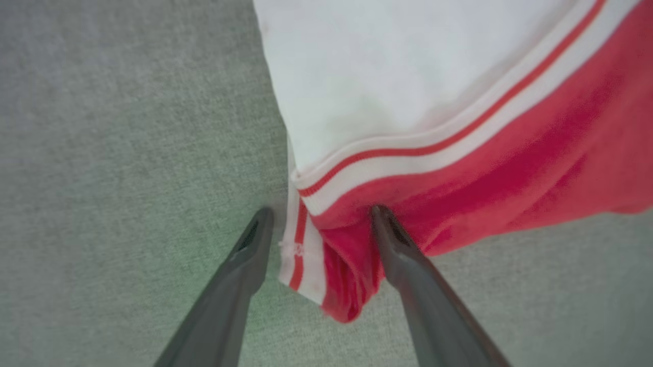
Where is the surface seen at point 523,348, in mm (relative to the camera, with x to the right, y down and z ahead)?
(102, 89, 120)

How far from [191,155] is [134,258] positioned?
0.053 meters

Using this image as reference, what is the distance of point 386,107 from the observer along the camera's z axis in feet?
0.294

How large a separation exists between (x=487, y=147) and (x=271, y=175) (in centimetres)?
8.5

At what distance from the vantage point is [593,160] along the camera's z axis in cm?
9.5

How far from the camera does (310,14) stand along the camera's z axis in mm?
81

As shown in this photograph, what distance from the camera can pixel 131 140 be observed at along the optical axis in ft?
0.311

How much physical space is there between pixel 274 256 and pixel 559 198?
0.122 m

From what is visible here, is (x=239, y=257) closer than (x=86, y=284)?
Yes

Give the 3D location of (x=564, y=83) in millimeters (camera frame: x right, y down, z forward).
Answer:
(91, -34, 89)

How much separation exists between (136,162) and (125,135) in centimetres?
1.1

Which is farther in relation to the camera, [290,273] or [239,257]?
[290,273]

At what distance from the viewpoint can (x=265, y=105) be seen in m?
0.091

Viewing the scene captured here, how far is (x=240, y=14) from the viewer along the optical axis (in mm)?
85

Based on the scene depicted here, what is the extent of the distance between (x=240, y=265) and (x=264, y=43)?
7.3 centimetres

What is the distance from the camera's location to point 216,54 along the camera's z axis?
0.088 m

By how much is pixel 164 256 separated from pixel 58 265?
52 millimetres

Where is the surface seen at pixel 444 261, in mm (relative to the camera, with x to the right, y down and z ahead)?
(53, 38, 109)

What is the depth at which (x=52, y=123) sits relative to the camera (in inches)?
3.68

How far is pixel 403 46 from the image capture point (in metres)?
0.085
